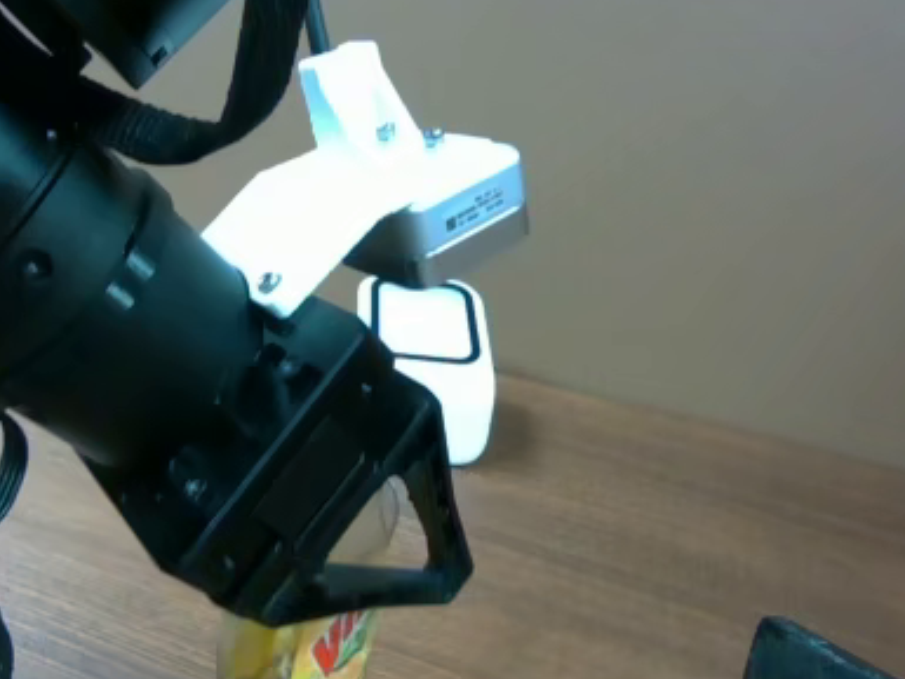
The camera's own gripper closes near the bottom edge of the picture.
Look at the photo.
Centering the tool tip on the bottle at (x=295, y=666) calls for a sideways translation of 2.5 cm to the left.
The along-axis distance from the fingertips to the bottle at (x=295, y=666) works out to 9.6 cm.
